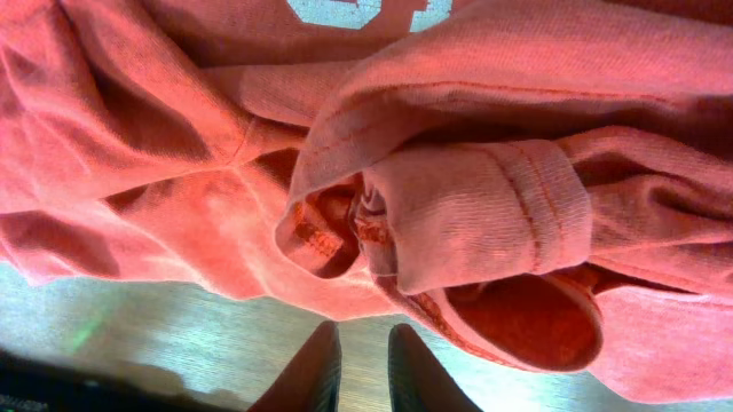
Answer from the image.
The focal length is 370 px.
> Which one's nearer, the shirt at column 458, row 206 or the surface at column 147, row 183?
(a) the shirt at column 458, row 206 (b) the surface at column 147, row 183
a
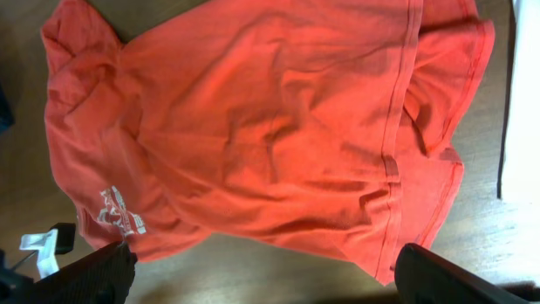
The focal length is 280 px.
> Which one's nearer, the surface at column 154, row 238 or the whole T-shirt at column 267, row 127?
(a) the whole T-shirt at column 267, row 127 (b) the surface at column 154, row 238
a
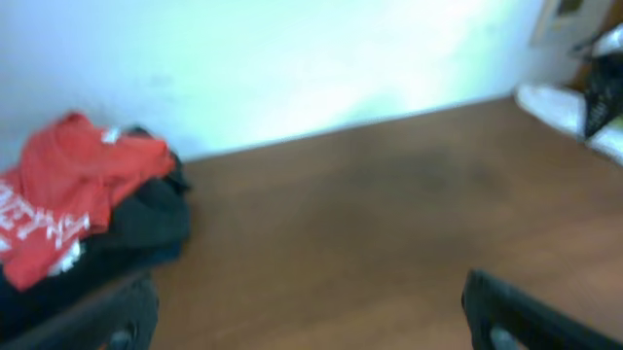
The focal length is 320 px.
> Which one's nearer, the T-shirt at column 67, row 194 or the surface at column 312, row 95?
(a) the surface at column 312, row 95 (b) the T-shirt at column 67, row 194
b
